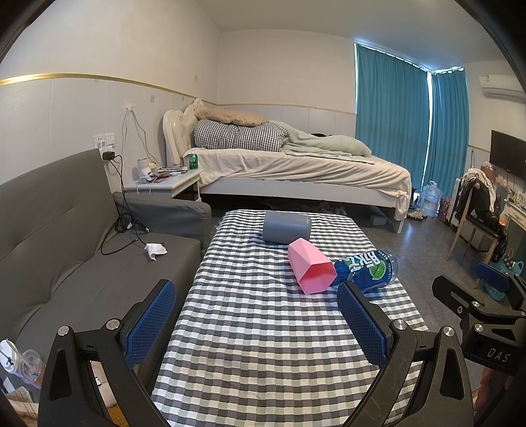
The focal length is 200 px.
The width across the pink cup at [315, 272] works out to 6.0 cm.
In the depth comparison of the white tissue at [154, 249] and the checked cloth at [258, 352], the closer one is the checked cloth.
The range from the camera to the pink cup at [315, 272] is 29.9 cm.
